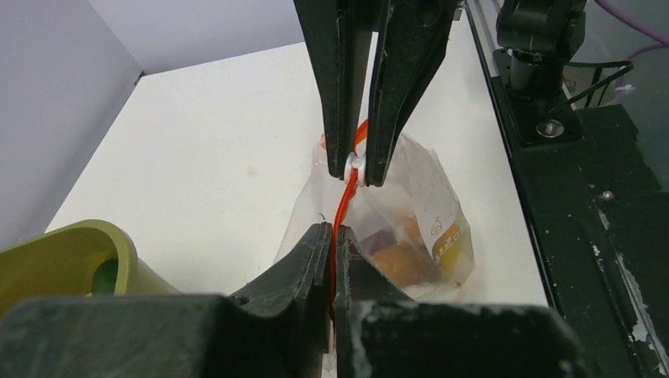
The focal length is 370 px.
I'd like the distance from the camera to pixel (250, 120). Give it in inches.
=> around 24.4 in
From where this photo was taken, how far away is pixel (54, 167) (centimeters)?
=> around 65.9 cm
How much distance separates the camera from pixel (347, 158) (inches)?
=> around 6.6 in
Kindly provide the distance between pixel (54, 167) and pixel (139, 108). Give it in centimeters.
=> around 18.5 cm
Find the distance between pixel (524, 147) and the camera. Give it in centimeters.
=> around 43.4 cm
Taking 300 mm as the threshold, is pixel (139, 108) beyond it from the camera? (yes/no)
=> yes
